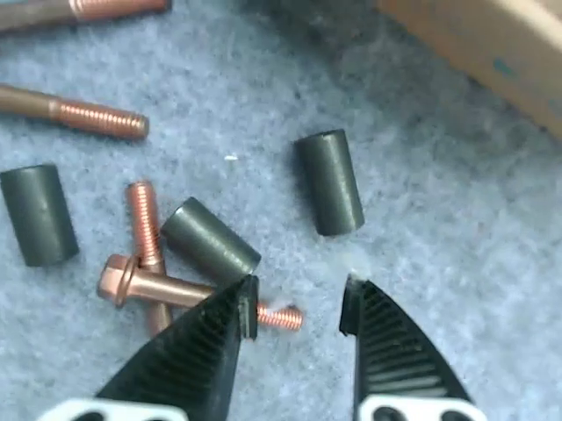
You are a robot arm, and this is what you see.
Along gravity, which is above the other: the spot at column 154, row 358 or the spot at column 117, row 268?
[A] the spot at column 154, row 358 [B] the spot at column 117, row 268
A
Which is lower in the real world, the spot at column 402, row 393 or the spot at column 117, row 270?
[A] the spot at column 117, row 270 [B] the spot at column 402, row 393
A
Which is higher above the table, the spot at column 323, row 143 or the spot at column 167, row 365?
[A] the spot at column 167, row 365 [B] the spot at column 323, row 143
A
